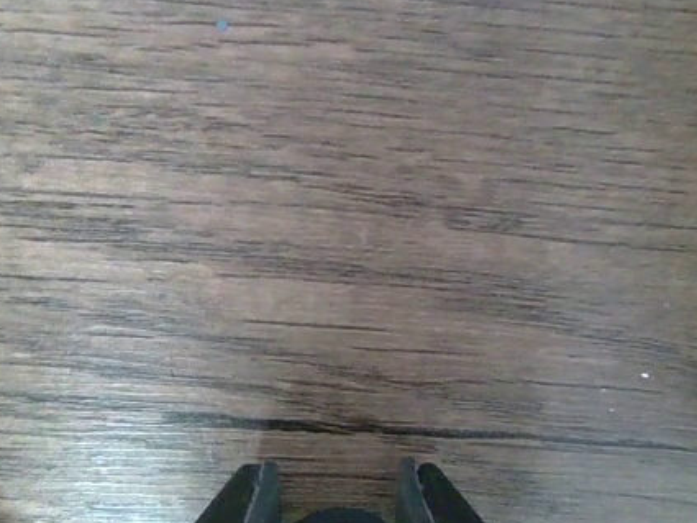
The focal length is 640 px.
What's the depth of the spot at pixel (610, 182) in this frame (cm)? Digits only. 9.1
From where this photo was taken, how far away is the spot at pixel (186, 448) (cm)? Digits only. 9.6
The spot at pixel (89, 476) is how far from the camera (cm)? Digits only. 9.7
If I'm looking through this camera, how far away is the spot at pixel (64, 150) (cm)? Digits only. 9.0
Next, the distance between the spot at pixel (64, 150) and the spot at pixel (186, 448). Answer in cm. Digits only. 4.8
